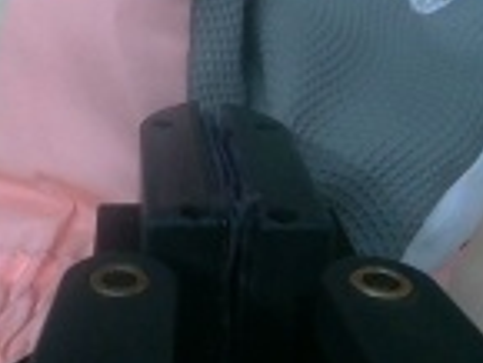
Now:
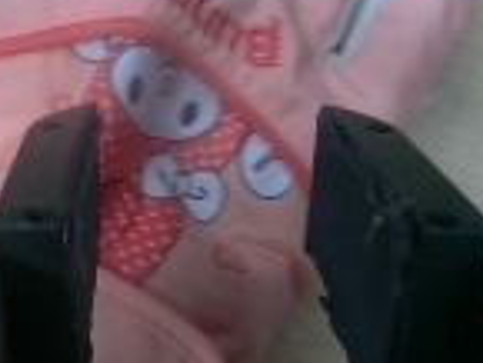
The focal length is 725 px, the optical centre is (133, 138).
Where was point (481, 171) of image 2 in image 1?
out of view
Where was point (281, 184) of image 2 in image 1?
out of view
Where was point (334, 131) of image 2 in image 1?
on the gripper
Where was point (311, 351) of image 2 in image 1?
out of view
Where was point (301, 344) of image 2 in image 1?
out of view
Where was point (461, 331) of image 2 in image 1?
on the gripper
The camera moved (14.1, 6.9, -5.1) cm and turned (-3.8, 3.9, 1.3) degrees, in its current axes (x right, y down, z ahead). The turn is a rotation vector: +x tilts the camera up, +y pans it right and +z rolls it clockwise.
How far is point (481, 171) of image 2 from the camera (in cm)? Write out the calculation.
In image 1: out of view, so can't triangulate
Depth ≈ 16.0 cm
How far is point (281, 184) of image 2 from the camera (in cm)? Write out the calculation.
In image 1: out of view, so can't triangulate
Depth ≈ 12.9 cm
